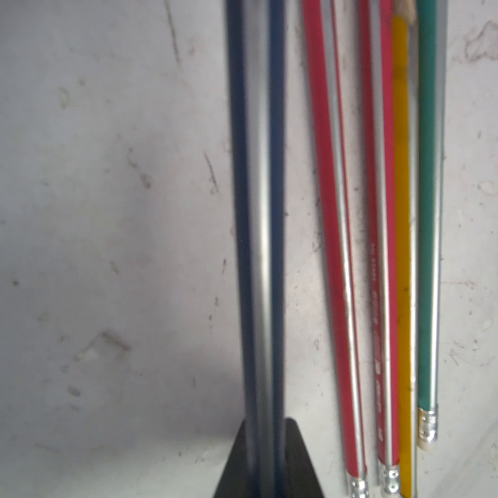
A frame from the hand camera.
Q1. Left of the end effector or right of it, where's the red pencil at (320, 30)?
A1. Right

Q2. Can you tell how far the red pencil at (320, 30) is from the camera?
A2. ~7 centimetres

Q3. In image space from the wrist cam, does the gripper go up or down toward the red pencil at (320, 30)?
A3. Up

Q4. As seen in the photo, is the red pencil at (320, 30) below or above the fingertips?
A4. Above

